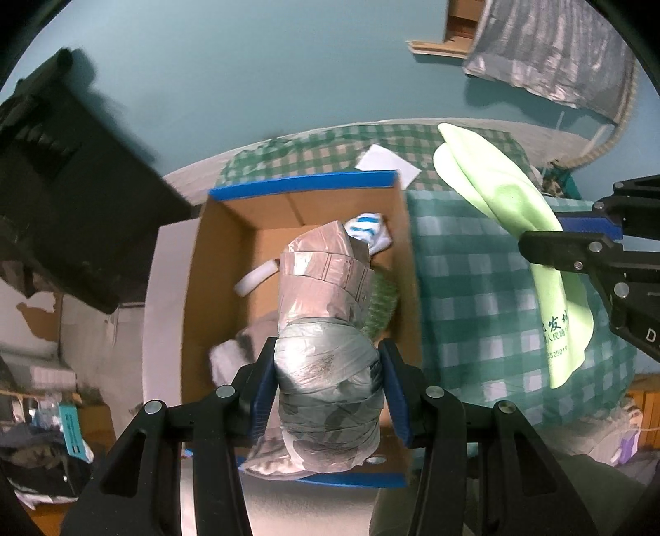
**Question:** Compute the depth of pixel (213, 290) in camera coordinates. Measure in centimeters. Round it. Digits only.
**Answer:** 28

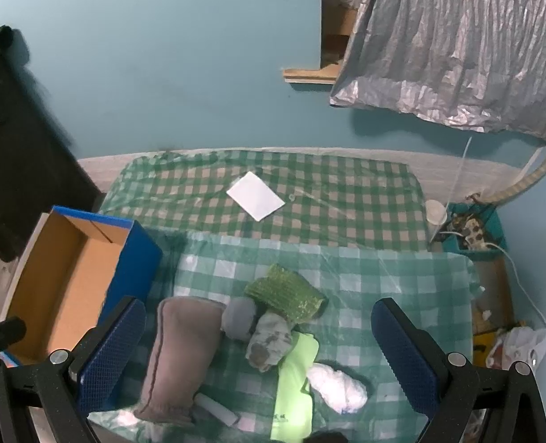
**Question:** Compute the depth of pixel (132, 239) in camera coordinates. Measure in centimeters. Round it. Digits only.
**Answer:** 37

